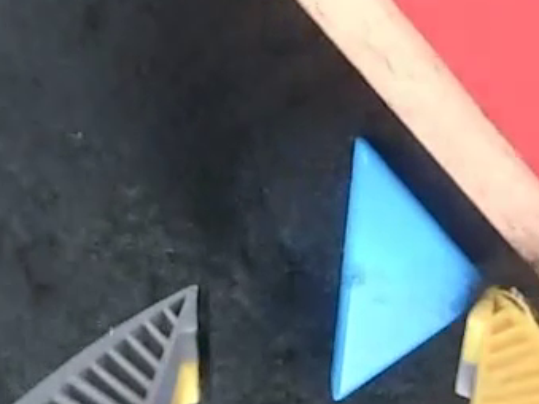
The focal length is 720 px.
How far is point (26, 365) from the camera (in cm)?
14.0
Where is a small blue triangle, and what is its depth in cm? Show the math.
Pixel: (407, 283)
Endpoints: (341, 268), (477, 282)
Span in the image = √((477 - 341)² + (282 - 268)²) = 137 px
Physical span ≈ 2.3 cm
Depth = focal length × physical span / span in the image = 720 × 2.3 / 137 = 12.1 cm
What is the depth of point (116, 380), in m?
0.102
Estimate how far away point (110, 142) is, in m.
0.123
